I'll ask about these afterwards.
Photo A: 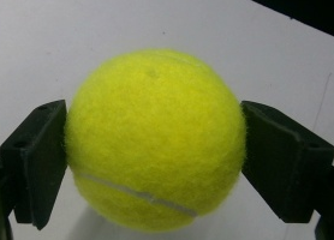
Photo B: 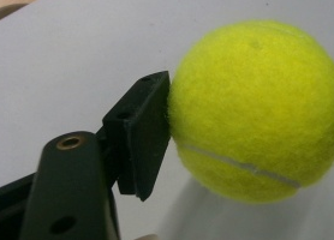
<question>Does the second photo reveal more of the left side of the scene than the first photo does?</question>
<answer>yes</answer>
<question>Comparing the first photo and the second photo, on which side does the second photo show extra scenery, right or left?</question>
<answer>left</answer>
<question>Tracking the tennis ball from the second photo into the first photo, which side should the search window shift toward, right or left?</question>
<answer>left</answer>
